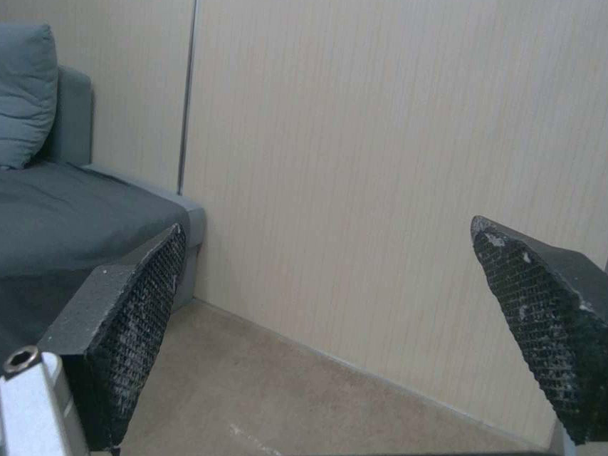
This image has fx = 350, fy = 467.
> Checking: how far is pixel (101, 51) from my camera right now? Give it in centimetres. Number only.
128.0
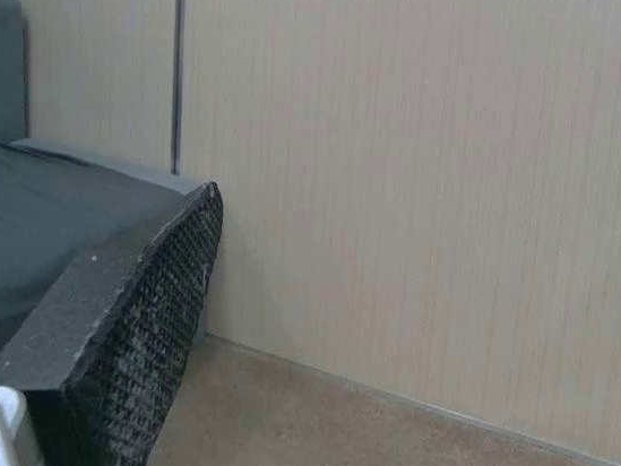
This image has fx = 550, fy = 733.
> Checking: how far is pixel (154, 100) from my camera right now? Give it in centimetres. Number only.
130.6
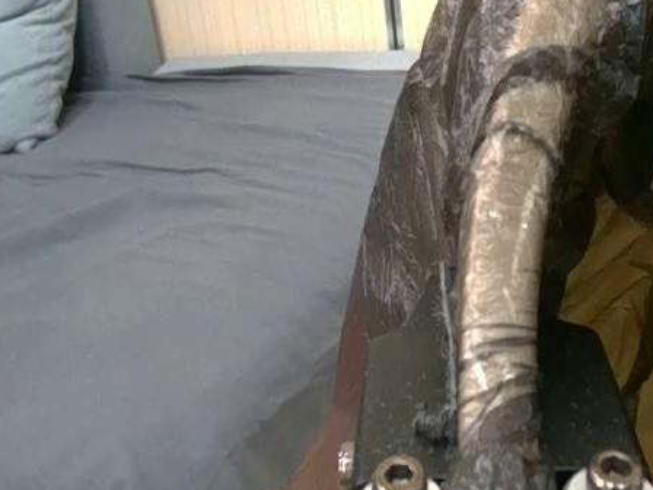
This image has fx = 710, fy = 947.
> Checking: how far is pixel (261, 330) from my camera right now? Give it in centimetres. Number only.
53.8
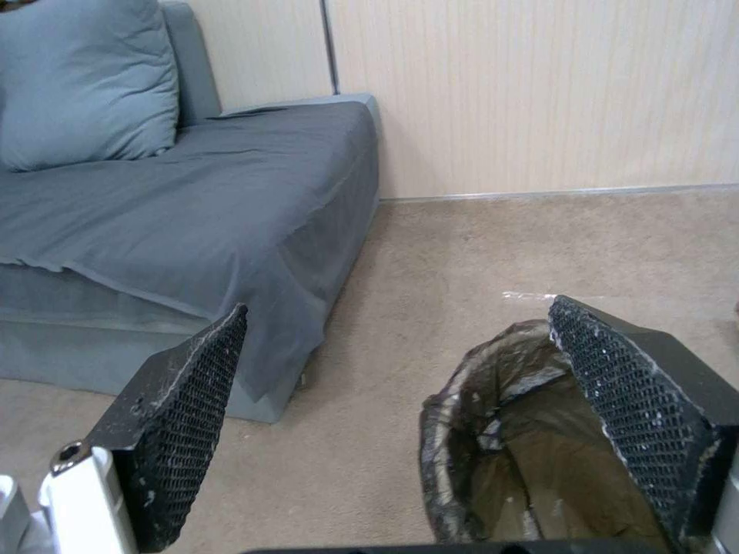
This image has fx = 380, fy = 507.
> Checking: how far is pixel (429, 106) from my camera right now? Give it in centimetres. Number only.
110.5
